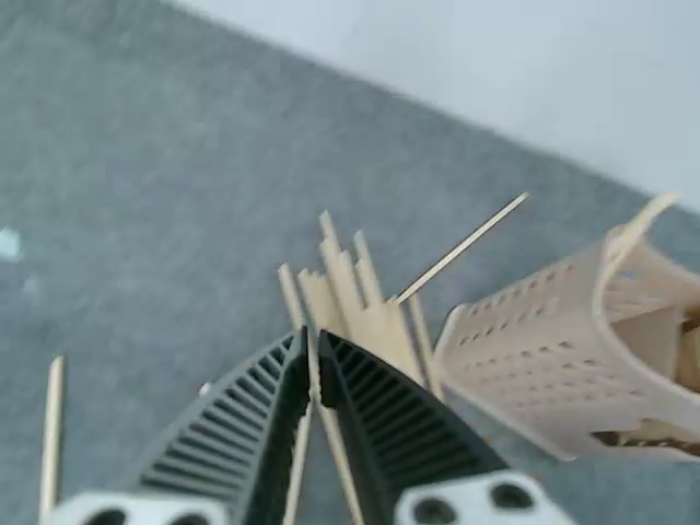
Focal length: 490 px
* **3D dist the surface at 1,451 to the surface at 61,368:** 0.051 m
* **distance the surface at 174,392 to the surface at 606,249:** 0.263 m
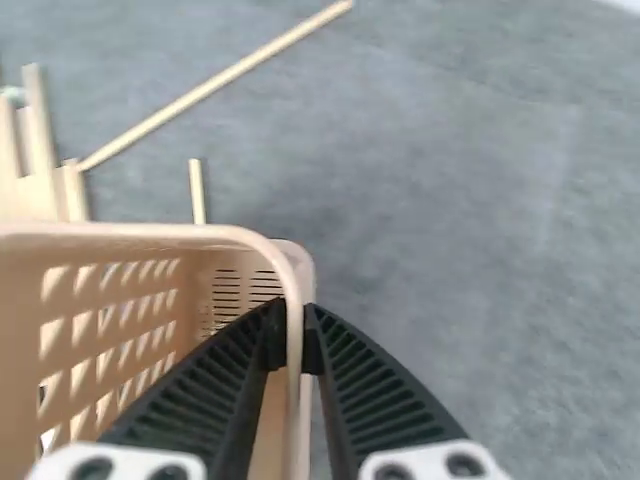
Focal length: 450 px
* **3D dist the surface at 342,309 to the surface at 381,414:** 0.199 m
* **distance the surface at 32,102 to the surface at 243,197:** 0.131 m
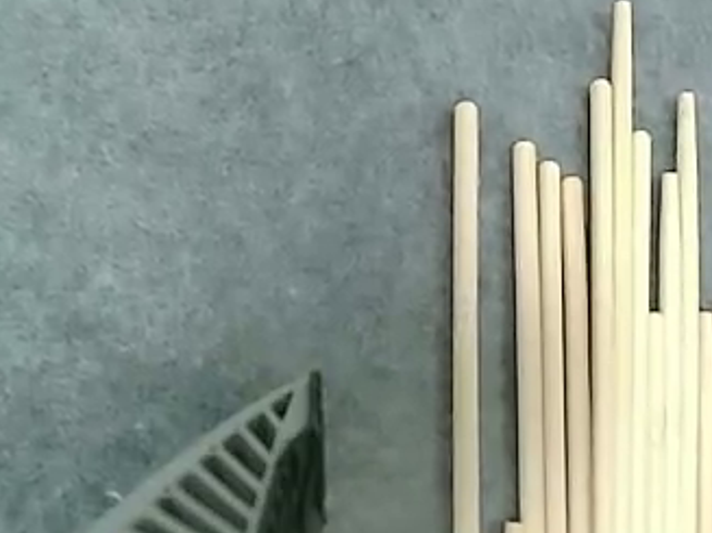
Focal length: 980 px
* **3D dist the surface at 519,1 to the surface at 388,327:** 0.094 m
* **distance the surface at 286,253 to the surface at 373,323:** 0.025 m
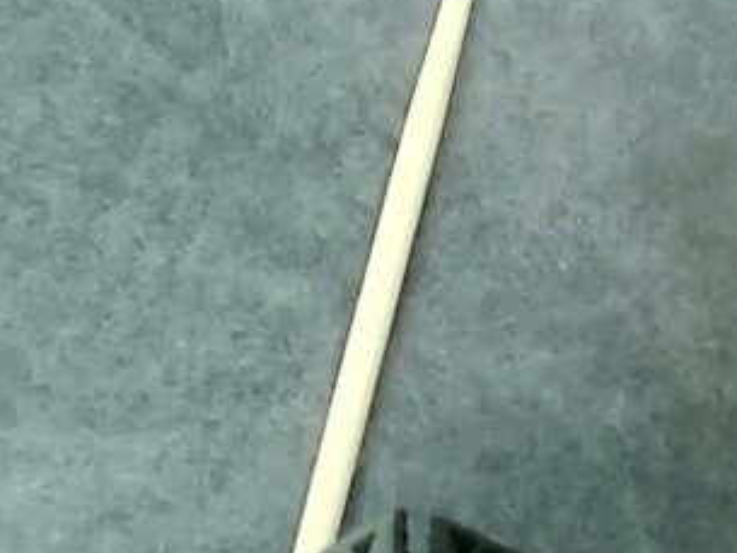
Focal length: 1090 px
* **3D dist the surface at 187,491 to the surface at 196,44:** 0.065 m
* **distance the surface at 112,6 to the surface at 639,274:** 0.088 m
